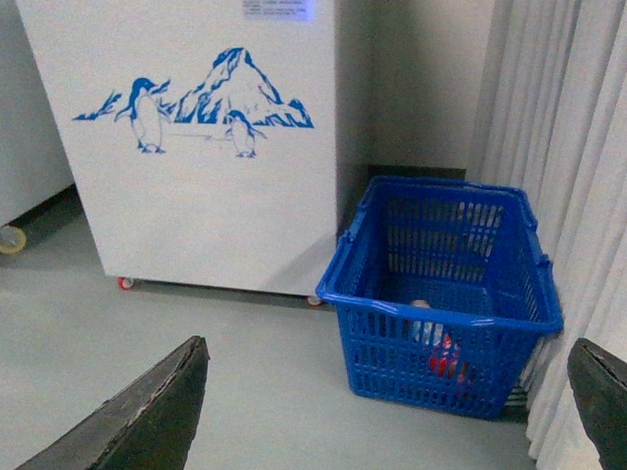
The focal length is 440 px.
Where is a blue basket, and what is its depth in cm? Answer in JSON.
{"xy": [381, 367], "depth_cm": 72.5}
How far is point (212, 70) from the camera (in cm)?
71.2
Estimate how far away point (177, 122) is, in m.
0.768
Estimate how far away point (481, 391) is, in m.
0.705
